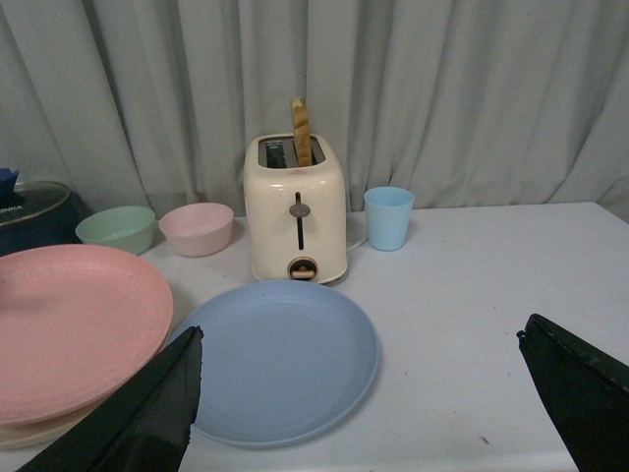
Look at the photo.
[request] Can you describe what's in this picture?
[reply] A cream toaster with bread sticking out of the top stands on a white table among plates, bowls, a cup and a dark pot, with a grey curtain behind and dark gripper fingers at the front.
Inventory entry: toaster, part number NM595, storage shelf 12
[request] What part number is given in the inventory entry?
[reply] NM595
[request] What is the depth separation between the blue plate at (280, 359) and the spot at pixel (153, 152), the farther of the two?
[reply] 0.224 metres.
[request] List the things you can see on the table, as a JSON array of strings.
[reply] ["toaster", "slice of bread", "blue plate", "pink plate", "green bowl", "pink bowl", "blue cup", "dark pot with a lid"]
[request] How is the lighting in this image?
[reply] The lighting is soft and even, with no harsh shadows.
